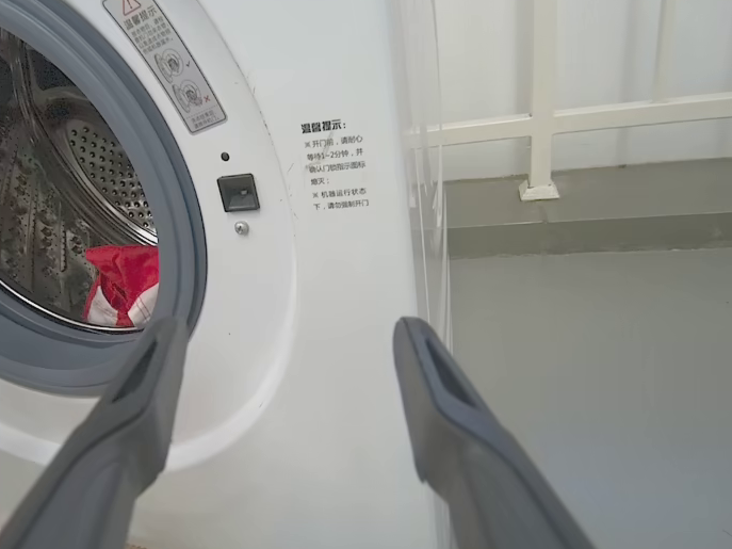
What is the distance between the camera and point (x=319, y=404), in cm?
33.1

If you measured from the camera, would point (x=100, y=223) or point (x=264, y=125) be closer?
point (x=264, y=125)

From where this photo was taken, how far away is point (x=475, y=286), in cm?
95.1

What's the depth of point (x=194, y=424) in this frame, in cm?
39.2

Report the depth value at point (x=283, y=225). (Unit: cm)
28.7

